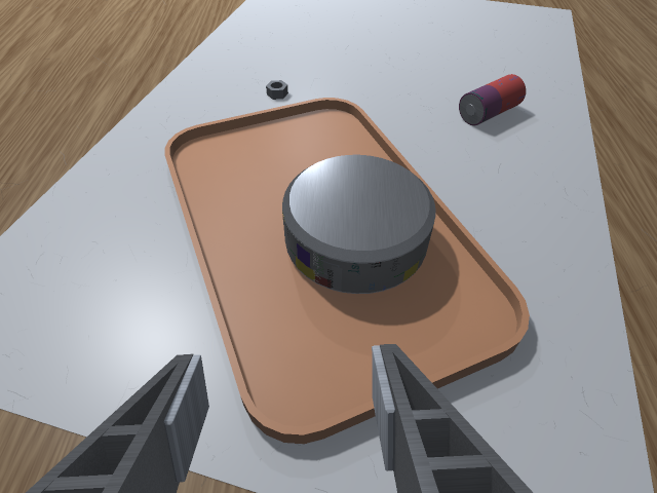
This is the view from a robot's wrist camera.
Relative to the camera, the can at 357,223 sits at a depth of 0.237 meters.
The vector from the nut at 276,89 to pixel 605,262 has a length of 0.274 meters.
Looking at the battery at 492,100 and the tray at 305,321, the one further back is the battery.
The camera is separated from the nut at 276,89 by 0.381 meters.
